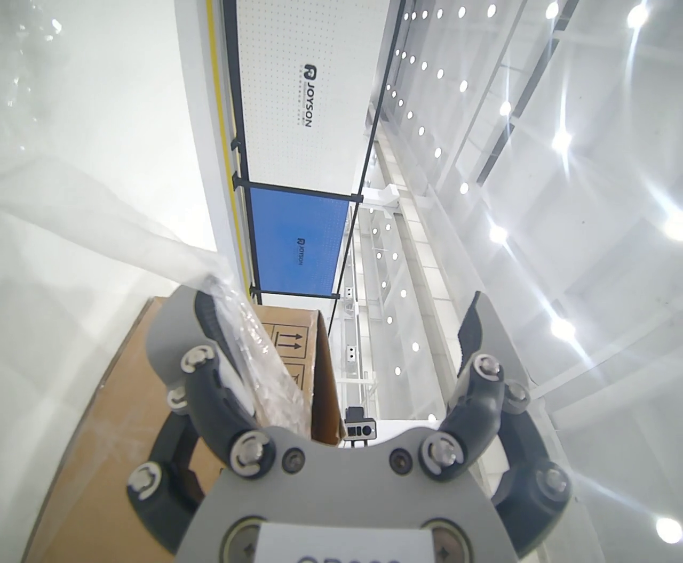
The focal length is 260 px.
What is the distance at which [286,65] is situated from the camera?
5.465 ft

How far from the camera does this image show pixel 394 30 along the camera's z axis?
5.776 feet

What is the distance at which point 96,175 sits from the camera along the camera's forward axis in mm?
162

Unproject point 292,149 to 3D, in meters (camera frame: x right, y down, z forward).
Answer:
(-0.459, -1.087, 2.071)

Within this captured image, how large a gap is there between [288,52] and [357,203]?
124.5 centimetres

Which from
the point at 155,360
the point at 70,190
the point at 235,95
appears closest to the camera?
the point at 155,360

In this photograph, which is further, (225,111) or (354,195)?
(354,195)

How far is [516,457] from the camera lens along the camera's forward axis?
69 millimetres

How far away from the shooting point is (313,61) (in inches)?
65.18

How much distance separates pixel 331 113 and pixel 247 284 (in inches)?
82.09

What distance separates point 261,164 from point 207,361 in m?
2.414

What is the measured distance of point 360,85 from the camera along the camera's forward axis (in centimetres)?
177.4

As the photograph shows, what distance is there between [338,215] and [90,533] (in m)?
2.556

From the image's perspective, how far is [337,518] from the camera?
1.93 inches

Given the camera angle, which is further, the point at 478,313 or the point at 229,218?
the point at 229,218

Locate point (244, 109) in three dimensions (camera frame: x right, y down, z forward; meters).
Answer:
(-0.781, -1.284, 1.846)

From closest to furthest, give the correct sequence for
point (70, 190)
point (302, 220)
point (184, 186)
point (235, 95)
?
point (70, 190)
point (184, 186)
point (235, 95)
point (302, 220)

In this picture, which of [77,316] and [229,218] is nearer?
[77,316]

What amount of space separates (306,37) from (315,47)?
80 mm

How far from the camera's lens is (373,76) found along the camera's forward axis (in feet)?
5.712

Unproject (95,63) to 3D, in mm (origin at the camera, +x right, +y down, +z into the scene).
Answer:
(-163, -140, 144)

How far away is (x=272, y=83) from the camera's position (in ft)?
5.709

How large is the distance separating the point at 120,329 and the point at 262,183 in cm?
234.3
